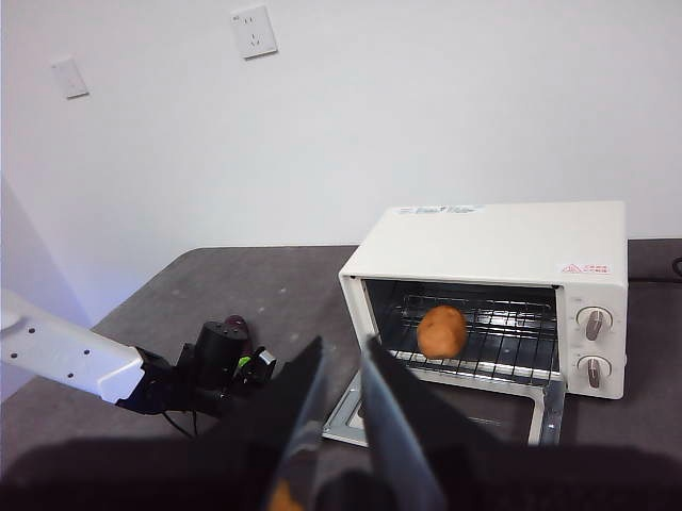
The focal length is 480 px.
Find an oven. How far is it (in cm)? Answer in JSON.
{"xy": [534, 274], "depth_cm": 57.3}
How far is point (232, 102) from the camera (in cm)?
108.2
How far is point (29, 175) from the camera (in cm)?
143.4
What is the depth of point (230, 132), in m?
1.128
